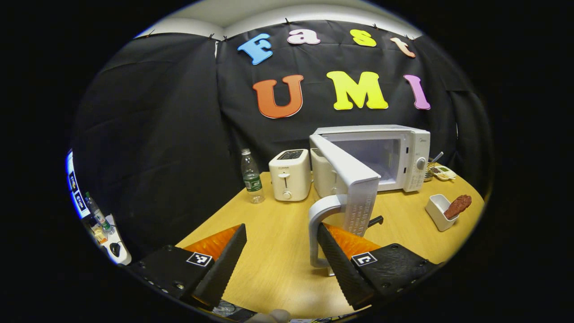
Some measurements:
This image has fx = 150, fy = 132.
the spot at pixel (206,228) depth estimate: 345 mm.
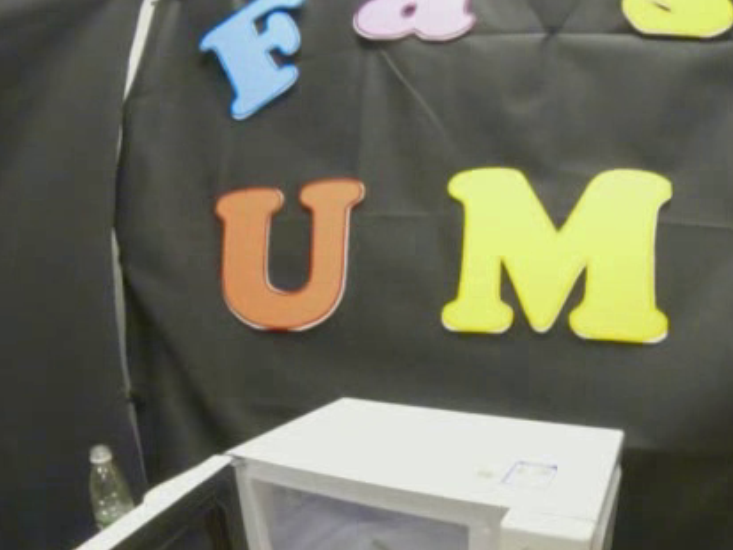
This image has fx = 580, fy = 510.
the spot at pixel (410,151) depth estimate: 968 mm.
